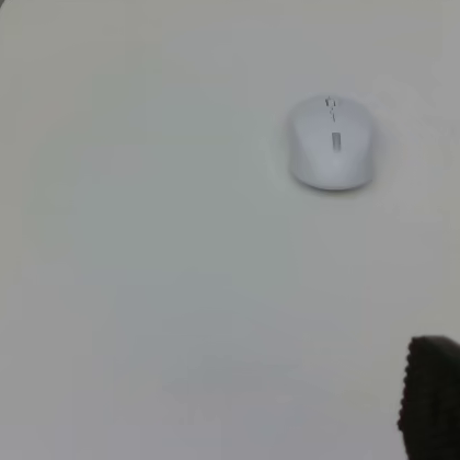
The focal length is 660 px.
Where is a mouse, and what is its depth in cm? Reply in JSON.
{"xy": [331, 128], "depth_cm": 45.8}
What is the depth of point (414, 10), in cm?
57.8
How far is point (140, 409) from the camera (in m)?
0.352
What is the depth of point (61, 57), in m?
0.538
